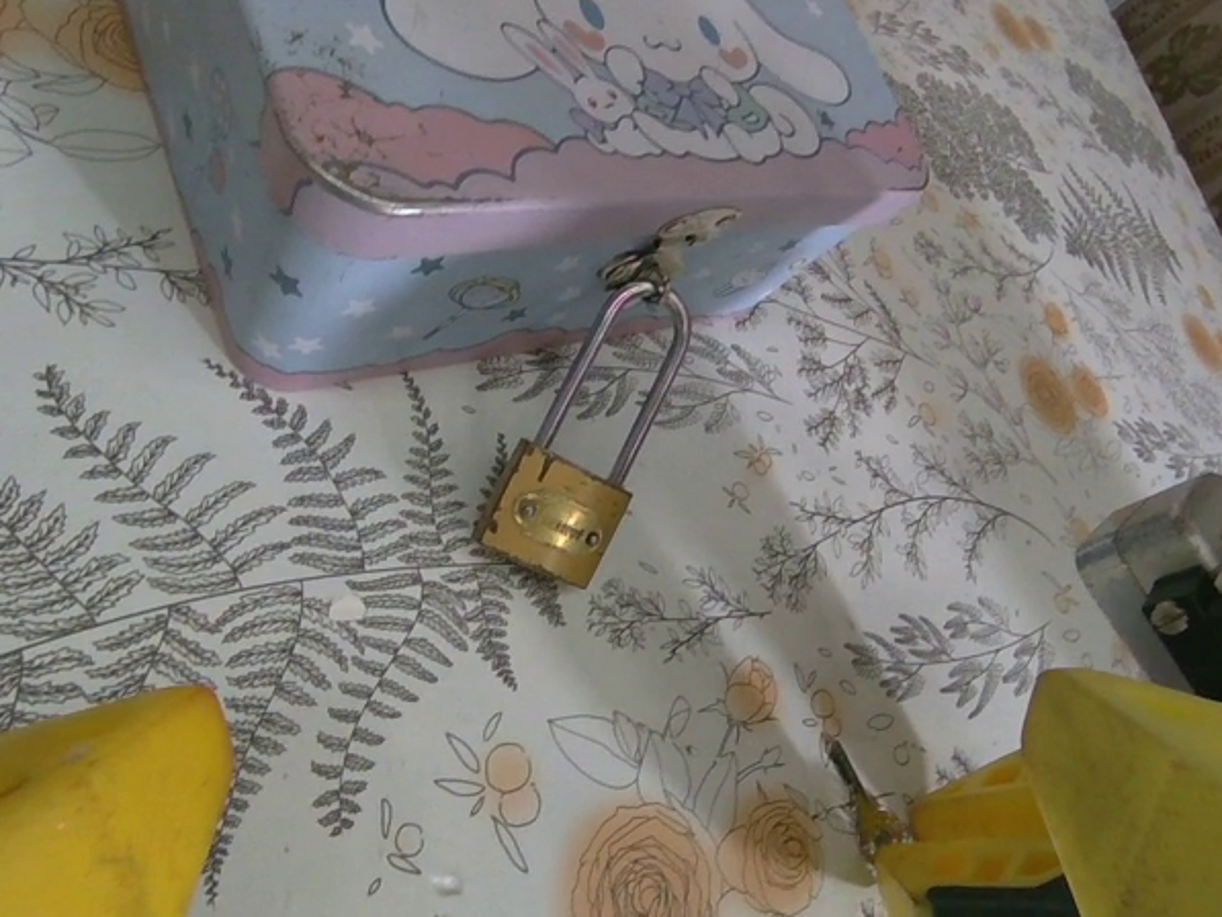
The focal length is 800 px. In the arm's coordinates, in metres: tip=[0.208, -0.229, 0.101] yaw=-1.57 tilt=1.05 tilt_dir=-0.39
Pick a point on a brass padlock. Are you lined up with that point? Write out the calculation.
Brass padlock: pixel (553, 516)
Spot straight below the gripper: (387, 769)
Error right in the picture ~ 0.025 m
Error up in the picture ~ 0.053 m
Picture right, in the arm's axes = (cos(yaw), sin(yaw)) = (cos(-1.57), sin(-1.57)) = (0.001, -1.000)
Picture up, in the arm's axes = (-sin(yaw), cos(yaw)) = (1.000, 0.001)
Move = error right * picture right + error up * picture up = 0.025 * (0.001, -1.000) + 0.053 * (1.000, 0.001) = (0.053, -0.025) m
Goal = tip + move = (0.208, -0.229) + (0.053, -0.025) = (0.261, -0.254) m
Length of the move = sqrt(0.053**2 + (-0.025)**2) = 0.059 m
Lined up (within 0.02 m)? 0.059 >= 0.02, so no
